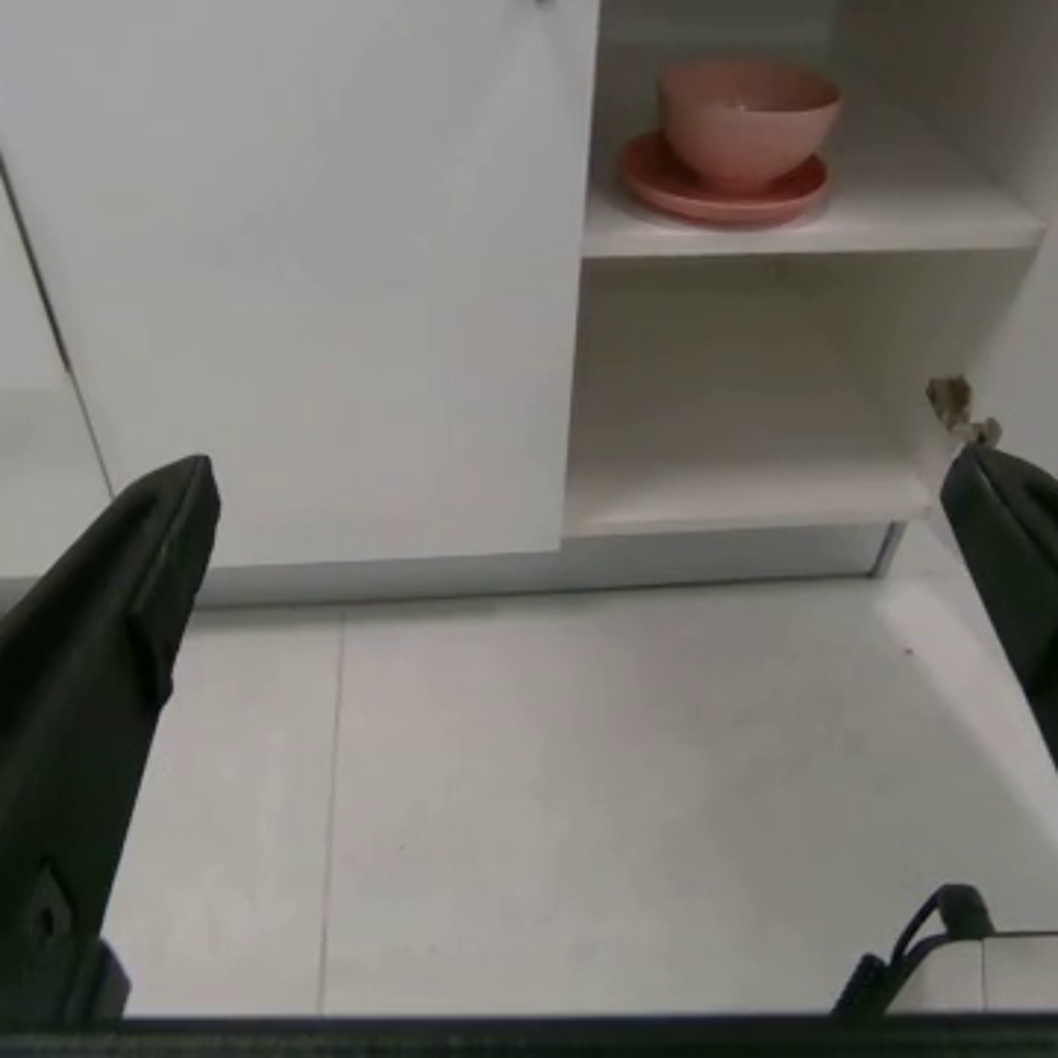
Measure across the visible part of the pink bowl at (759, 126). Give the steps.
Actual span ≈ 12.8 cm
Opposite edges: (665, 126), (833, 126)
Span in pixels = 833 − 665 = 168 px
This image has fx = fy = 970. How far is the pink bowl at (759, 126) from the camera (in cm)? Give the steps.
Depth = focal length × actual span / span in pixels = 970 × 12.8 / 168 = 73.9 cm
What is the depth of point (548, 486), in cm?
85.8
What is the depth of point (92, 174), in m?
0.641
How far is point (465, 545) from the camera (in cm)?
88.4
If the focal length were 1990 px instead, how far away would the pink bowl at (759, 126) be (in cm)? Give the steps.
Depth = focal length × actual span / span in pixels = 1990 × 12.8 / 168 = 151.6 cm
